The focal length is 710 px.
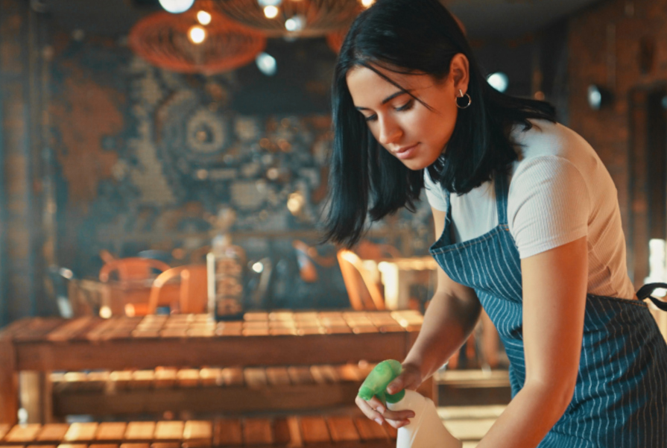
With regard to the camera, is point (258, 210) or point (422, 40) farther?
point (258, 210)

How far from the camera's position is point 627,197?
7.24m

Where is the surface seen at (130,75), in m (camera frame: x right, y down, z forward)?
(-2.42, -1.77, 8.45)

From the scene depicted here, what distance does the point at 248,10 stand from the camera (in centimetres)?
459

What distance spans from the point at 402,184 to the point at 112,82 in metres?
7.80

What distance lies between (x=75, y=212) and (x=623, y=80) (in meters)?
6.16

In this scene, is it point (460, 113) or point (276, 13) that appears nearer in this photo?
point (460, 113)

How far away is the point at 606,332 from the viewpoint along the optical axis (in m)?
1.11

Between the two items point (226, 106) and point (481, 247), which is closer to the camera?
point (481, 247)

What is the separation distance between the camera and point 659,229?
7300 millimetres

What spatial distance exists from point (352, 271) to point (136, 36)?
8.13 ft

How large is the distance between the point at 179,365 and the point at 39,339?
0.52m

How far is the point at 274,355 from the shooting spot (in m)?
2.72

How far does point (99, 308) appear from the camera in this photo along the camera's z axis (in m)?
4.75

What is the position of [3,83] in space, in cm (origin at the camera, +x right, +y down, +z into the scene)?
(-306, -131, 655)

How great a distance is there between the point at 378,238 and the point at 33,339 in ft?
21.0

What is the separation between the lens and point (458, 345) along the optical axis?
1.38 metres

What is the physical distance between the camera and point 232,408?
10.0ft

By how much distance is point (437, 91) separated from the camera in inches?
42.2

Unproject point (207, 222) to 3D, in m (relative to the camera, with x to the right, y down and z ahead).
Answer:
(-1.52, -0.02, 8.53)

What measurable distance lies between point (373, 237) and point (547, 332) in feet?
25.6

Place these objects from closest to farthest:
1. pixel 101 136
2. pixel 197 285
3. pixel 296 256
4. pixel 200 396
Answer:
pixel 200 396, pixel 197 285, pixel 296 256, pixel 101 136

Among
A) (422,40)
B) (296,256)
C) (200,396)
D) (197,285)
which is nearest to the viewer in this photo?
(422,40)
